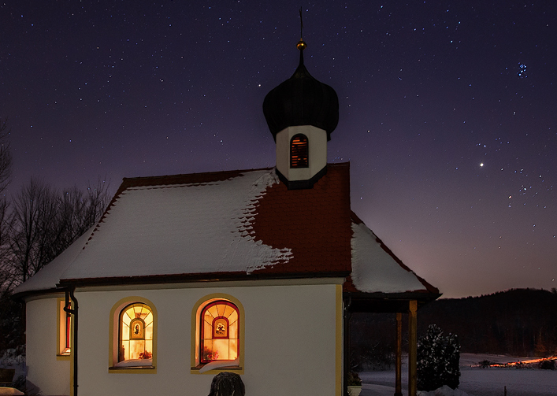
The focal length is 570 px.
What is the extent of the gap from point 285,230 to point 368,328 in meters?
36.4

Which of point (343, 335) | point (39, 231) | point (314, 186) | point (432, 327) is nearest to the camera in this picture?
point (343, 335)

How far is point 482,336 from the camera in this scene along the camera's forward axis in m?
70.3

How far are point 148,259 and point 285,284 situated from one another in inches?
147

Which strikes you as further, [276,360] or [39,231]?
[39,231]

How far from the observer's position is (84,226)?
34.0m

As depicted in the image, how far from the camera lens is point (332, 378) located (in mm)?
12855

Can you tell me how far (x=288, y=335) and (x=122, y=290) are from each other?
436 cm

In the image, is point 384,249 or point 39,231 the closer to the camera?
point 384,249

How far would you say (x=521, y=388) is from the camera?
24.0 meters

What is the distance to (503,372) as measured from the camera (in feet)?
101

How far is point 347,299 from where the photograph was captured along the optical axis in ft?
43.0

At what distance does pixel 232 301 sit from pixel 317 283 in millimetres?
2121

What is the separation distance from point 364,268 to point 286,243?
6.57 ft

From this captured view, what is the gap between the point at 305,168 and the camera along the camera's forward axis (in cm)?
1634

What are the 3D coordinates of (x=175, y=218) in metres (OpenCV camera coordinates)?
(-2.89, 0.57, 16.05)

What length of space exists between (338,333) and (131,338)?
213 inches

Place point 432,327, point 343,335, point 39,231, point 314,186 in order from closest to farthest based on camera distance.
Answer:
1. point 343,335
2. point 314,186
3. point 432,327
4. point 39,231

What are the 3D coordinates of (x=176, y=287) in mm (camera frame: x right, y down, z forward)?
(-2502, 2194, 14054)

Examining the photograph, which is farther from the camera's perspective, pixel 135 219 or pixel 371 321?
pixel 371 321

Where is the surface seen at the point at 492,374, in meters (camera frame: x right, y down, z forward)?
(11.16, 9.22, 30.16)

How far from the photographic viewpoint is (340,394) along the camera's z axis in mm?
12746

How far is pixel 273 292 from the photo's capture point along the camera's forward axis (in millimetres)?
13438
